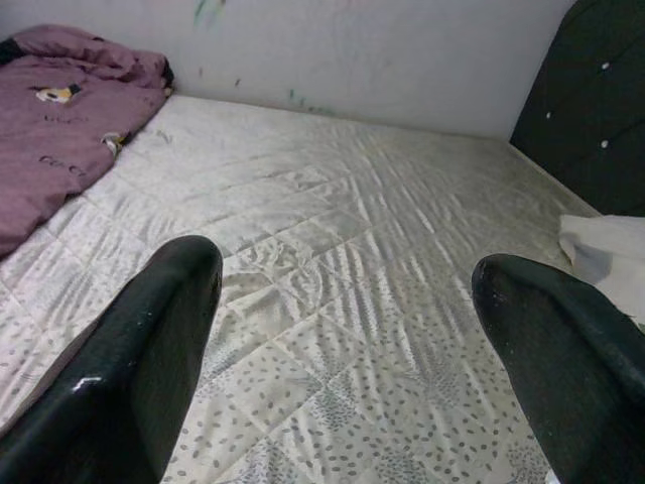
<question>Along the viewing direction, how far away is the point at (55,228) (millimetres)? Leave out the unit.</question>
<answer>666</answer>
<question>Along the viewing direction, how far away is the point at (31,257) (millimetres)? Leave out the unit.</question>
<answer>602</answer>
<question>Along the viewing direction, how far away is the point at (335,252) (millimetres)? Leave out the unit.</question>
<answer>743</answer>
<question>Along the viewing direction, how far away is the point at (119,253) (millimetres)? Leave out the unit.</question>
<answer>642</answer>
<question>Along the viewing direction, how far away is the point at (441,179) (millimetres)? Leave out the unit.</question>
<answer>1114</answer>
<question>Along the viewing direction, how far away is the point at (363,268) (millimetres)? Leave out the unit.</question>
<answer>716</answer>
